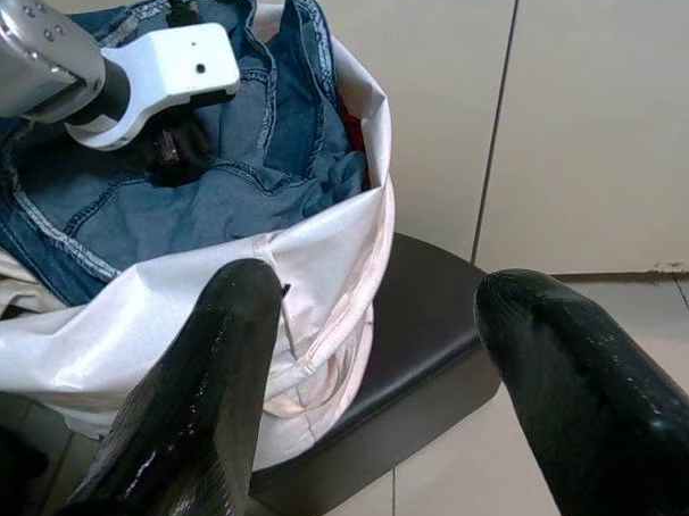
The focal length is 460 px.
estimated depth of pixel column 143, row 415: 58 mm.
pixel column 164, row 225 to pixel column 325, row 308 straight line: 124 mm.
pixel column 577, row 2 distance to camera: 460 mm.
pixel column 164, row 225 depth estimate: 314 mm.
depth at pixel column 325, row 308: 309 mm.
